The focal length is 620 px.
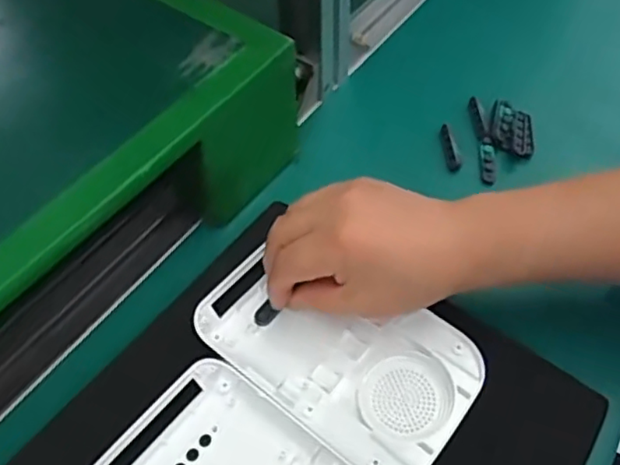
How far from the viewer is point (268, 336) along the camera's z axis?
37.5cm

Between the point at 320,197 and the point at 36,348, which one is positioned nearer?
the point at 320,197

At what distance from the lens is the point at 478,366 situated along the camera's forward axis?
13.68 inches

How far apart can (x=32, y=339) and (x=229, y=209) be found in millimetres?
144

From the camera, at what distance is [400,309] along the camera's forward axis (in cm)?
34.2

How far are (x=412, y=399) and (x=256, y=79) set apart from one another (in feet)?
0.684

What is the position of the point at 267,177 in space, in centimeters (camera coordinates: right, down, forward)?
(-3.0, -4.0, 44.9)

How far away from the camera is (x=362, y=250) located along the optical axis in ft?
1.060

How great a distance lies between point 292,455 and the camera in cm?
33.7

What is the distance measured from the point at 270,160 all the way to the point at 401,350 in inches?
6.51

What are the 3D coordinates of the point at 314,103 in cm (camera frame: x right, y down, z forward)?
(0.4, -10.6, 50.4)

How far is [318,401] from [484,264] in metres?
0.117

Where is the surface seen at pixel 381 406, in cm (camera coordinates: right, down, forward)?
(4.0, 9.6, 34.7)

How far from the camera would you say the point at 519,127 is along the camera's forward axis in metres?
0.467

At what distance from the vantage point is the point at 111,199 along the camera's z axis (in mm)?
340

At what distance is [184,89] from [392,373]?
20.4 cm

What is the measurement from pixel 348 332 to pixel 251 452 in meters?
0.084

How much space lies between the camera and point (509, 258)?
0.329 meters

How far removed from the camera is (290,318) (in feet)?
1.256

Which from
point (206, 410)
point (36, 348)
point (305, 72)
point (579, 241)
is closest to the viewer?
point (579, 241)

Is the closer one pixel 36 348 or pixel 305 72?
pixel 36 348

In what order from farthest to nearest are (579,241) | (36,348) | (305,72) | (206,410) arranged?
(305,72)
(36,348)
(206,410)
(579,241)

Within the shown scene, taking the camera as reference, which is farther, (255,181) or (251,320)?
(255,181)
